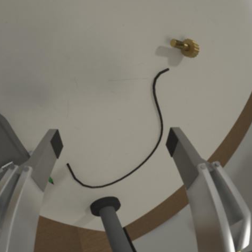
Operator: Please report how much more distance separates the camera from the spot at pixel <78, 179> than from the spot at pixel <76, 2>.
Robot: 13.3 centimeters.
Operator: Depth estimate for the spot at pixel <2, 30>, please.
Robot: 8.7 centimeters.
Operator: How far away from the viewer does the spot at pixel <112, 41> sit?
Robot: 16.9 centimeters.
